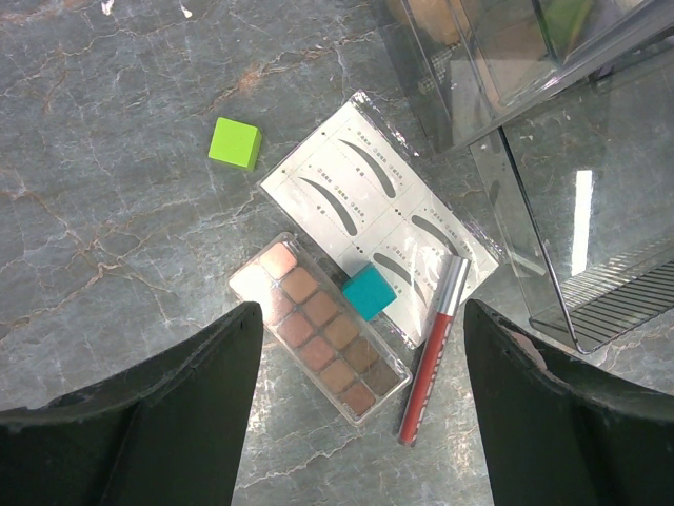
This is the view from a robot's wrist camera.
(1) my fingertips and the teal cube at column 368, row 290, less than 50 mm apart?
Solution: No.
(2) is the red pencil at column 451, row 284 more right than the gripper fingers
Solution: Yes.
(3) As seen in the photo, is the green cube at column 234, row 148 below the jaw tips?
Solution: No.
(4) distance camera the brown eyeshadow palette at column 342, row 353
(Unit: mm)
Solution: 303 mm.
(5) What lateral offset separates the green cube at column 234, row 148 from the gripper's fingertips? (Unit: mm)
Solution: Left by 76 mm.
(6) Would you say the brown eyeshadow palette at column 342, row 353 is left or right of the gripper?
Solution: Left.
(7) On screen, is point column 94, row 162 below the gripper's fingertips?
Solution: No.
